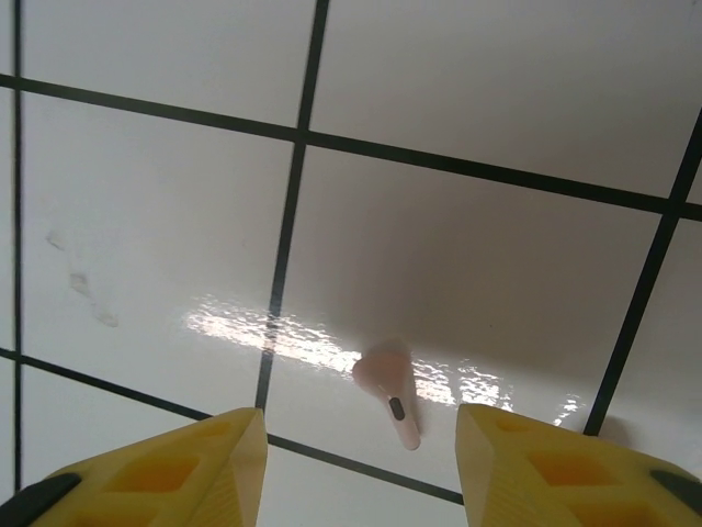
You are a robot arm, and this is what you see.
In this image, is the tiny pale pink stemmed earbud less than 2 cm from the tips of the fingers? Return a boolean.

False

